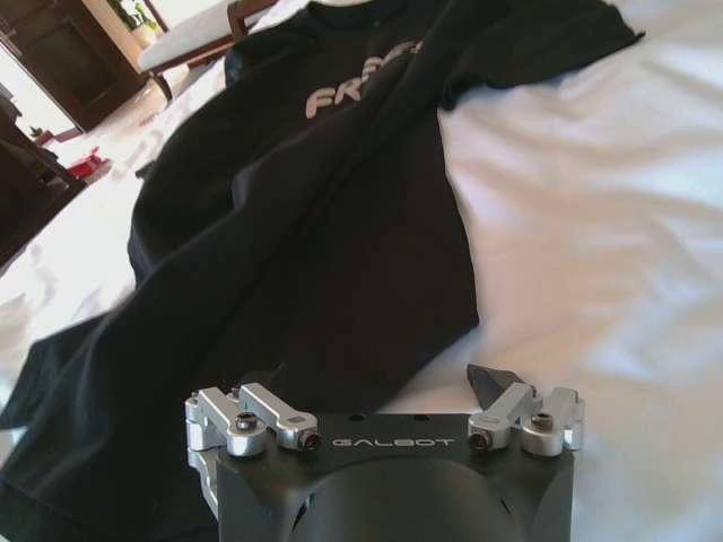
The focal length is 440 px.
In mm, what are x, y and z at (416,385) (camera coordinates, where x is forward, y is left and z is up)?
(218, -30, -55)

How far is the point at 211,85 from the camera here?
0.77 metres

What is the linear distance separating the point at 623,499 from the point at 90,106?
522.0 cm

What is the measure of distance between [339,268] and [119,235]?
0.966 ft

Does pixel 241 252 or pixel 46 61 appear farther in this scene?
pixel 46 61

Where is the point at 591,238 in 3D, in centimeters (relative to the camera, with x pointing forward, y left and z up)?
(23.0, -12.4, 1.8)

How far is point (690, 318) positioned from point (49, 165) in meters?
3.69

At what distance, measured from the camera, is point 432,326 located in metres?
0.23

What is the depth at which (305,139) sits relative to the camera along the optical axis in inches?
13.46

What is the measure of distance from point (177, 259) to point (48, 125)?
517.9 centimetres

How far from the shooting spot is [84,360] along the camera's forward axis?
0.28 metres

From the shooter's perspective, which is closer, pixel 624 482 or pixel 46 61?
pixel 624 482

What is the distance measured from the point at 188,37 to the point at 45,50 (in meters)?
1.69

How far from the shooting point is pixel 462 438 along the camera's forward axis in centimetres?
12.8

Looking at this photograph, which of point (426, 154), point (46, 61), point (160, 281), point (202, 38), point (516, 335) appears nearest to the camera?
point (516, 335)

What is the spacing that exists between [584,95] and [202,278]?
0.29 metres

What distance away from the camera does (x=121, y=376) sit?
0.25 meters

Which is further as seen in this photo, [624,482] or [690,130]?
[690,130]

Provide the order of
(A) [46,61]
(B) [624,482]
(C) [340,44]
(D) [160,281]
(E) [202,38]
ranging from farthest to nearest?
1. (A) [46,61]
2. (E) [202,38]
3. (C) [340,44]
4. (D) [160,281]
5. (B) [624,482]

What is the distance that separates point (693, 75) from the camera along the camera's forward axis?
0.26 meters

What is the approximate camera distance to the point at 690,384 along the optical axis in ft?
0.56

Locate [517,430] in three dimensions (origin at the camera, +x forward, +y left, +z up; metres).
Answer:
(0.133, -0.049, -0.048)

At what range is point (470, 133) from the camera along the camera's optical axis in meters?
0.34
